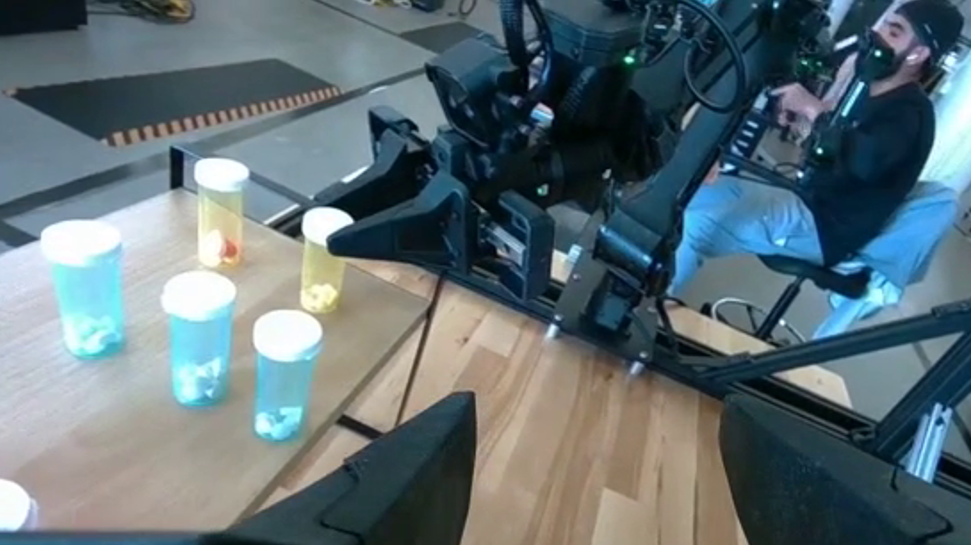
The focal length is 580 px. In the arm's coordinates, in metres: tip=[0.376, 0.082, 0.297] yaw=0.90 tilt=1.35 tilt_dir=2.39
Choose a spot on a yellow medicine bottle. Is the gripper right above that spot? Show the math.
Yellow medicine bottle: at (220, 173)
Going straight down, the gripper lands: below the picture
Gap right in the picture ~ -0.179 m
Gap up in the picture ~ 0.234 m
Picture right, in the arm's axes = (cos(yaw), sin(yaw)) = (cos(0.90), sin(0.90)) = (0.622, 0.783)
Picture up, in the arm's axes = (-sin(yaw), cos(yaw)) = (-0.783, 0.622)
Move = gap right * picture right + gap up * picture up = -0.179 * (0.622, 0.783) + 0.234 * (-0.783, 0.622) = (-0.295, 0.005) m
New position = tip + move = (0.376, 0.082) + (-0.295, 0.005) = (0.081, 0.087) m
Distance to move = sqrt((-0.295)**2 + 0.005**2) = 0.295 m
Lined up (within 0.02 m)? 0.295 >= 0.02, so no
